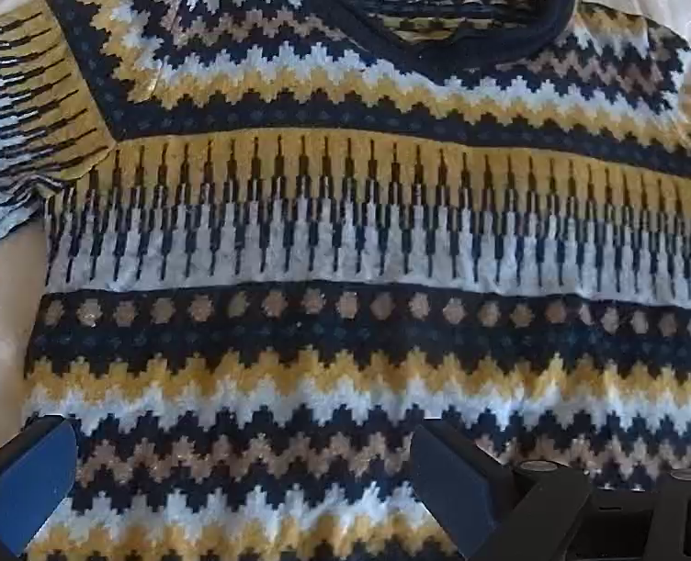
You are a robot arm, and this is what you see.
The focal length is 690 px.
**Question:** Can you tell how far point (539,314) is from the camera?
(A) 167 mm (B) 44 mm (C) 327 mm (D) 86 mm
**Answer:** (C)

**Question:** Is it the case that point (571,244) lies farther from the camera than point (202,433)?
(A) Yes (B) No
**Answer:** (A)

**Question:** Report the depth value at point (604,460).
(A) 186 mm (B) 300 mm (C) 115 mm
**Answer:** (B)

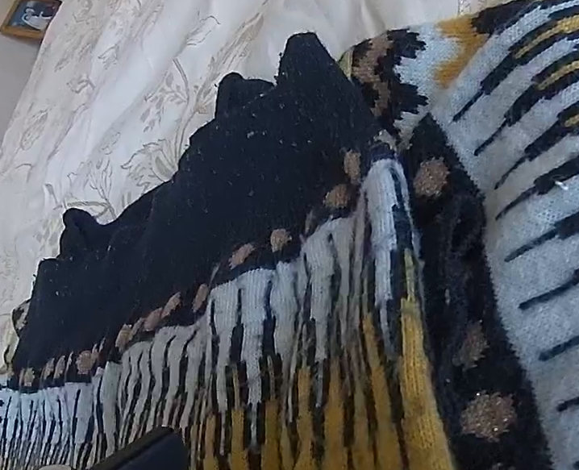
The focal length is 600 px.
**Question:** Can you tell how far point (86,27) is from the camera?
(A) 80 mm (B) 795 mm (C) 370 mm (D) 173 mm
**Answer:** (B)

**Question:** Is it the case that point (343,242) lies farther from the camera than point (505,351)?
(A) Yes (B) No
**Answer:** (A)

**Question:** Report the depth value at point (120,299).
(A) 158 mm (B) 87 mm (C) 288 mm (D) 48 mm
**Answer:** (C)

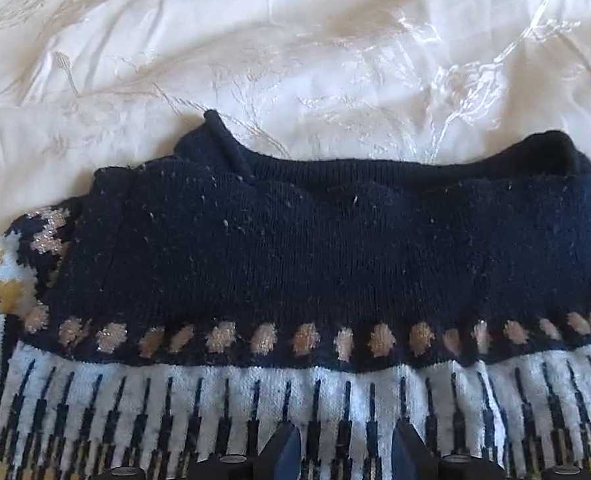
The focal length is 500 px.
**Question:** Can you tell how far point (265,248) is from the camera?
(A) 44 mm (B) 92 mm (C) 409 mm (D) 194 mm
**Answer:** (D)

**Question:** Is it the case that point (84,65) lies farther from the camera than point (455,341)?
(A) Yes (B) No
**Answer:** (A)

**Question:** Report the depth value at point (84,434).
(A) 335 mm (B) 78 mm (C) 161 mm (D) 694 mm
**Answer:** (C)

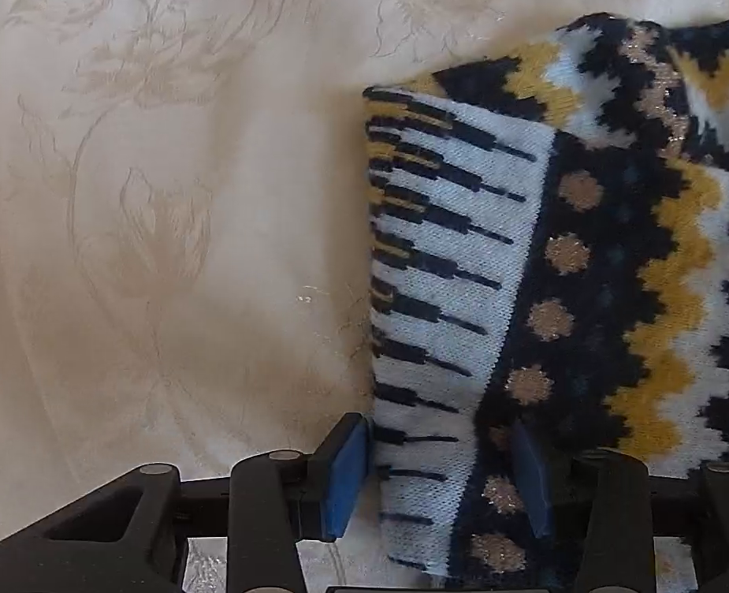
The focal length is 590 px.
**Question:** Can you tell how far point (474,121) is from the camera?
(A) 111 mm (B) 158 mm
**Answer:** (B)

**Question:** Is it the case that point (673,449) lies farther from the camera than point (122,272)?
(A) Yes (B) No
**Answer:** (B)

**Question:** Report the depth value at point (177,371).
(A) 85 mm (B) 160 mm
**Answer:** (B)

